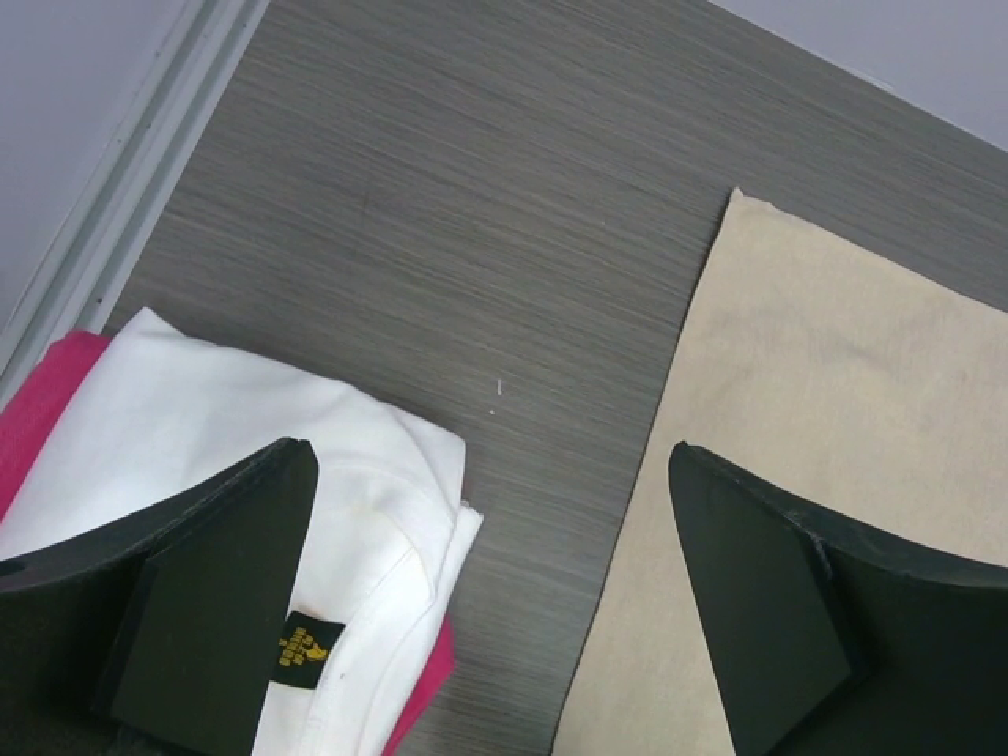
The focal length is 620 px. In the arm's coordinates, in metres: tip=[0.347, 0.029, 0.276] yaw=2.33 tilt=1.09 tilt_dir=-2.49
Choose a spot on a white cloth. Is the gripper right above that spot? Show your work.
White cloth: pixel (189, 426)
Spot straight below the gripper: (420, 485)
Gap right in the image ≈ -0.124 m
Gap up in the image ≈ 0.029 m
Image right, in the arm's axes = (cos(yaw), sin(yaw)) = (cos(2.33), sin(2.33)) = (-0.688, 0.725)
Image up, in the arm's axes = (-sin(yaw), cos(yaw)) = (-0.725, -0.688)
Move = gap right * image right + gap up * image up = -0.124 * (-0.688, 0.725) + 0.029 * (-0.725, -0.688) = (0.064, -0.110) m
New position = tip + move = (0.347, 0.029) + (0.064, -0.110) = (0.411, -0.081) m
Length of the move = sqrt(0.064^2 + (-0.110)^2) = 0.127 m
Lined up (within 0.02 m)? 0.127 >= 0.02, so no
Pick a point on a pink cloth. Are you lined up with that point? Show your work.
Pink cloth: pixel (44, 413)
Spot straight below the gripper: (420, 485)
Gap right in the image ≈ -0.199 m
Gap up in the image ≈ 0.036 m
Image right, in the arm's axes = (cos(yaw), sin(yaw)) = (cos(2.33), sin(2.33)) = (-0.688, 0.725)
Image up, in the arm's axes = (-sin(yaw), cos(yaw)) = (-0.725, -0.688)
Move = gap right * image right + gap up * image up = -0.199 * (-0.688, 0.725) + 0.036 * (-0.725, -0.688) = (0.111, -0.169) m
New position = tip + move = (0.347, 0.029) + (0.111, -0.169) = (0.458, -0.140) m
Length of the move = sqrt(0.111^2 + (-0.169)^2) = 0.202 m
Lined up (within 0.02 m)? 0.202 >= 0.02, so no
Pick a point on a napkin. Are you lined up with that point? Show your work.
Napkin: pixel (851, 394)
Spot straight below the gripper: (420, 485)
Gap right in the image ≈ 0.331 m
Gap up in the image ≈ 0.073 m
Image right, in the arm's axes = (cos(yaw), sin(yaw)) = (cos(2.33), sin(2.33)) = (-0.688, 0.725)
Image up, in the arm's axes = (-sin(yaw), cos(yaw)) = (-0.725, -0.688)
Move = gap right * image right + gap up * image up = 0.331 * (-0.688, 0.725) + 0.073 * (-0.725, -0.688) = (-0.281, 0.190) m
New position = tip + move = (0.347, 0.029) + (-0.281, 0.190) = (0.066, 0.219) m
Length of the move = sqrt((-0.281)^2 + 0.190^2) = 0.339 m
Lined up (within 0.02 m)? 0.339 >= 0.02, so no
